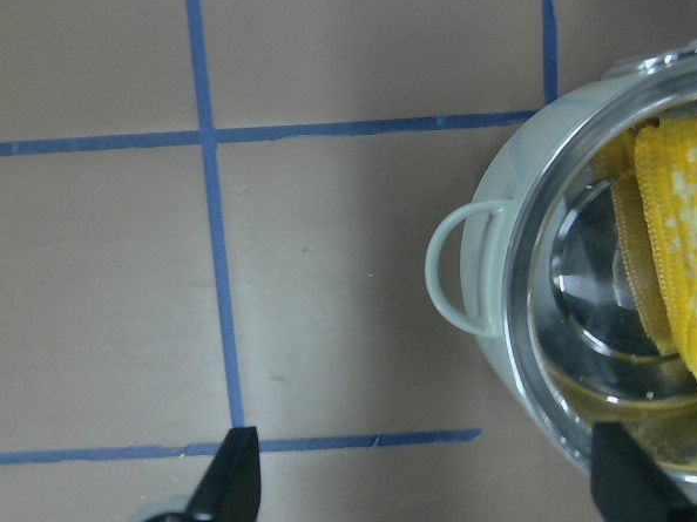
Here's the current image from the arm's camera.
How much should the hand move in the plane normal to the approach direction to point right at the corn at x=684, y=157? Right: 16.8 cm / up: 9.0 cm
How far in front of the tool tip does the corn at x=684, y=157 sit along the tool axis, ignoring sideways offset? Around 16.9 cm
